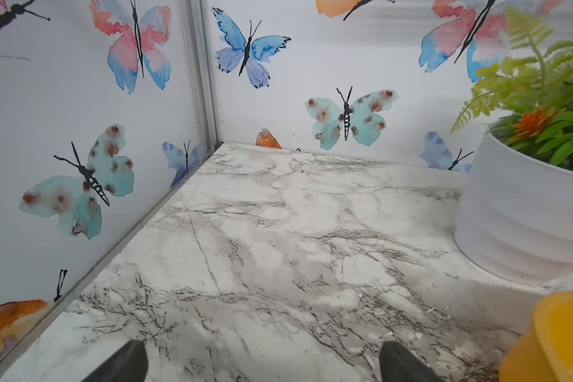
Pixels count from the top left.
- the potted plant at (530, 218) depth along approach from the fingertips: 11.8 centimetres
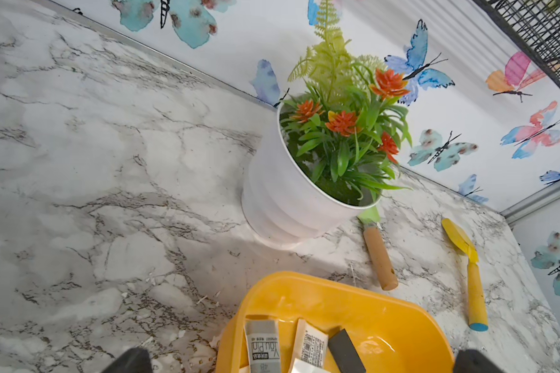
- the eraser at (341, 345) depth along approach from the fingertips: 15.4 centimetres
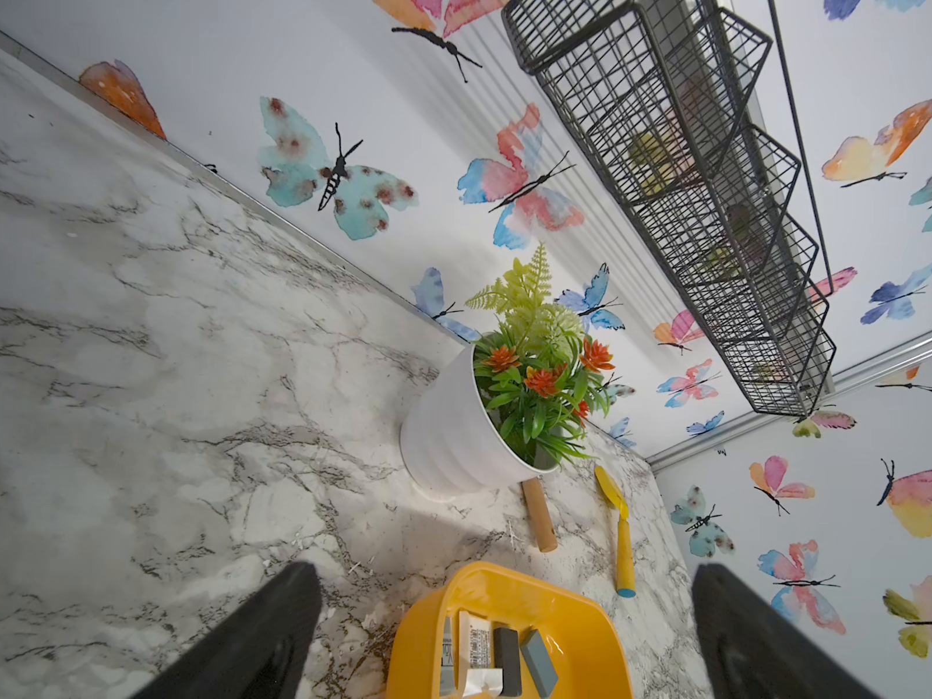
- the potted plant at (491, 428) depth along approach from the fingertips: 17.8 centimetres
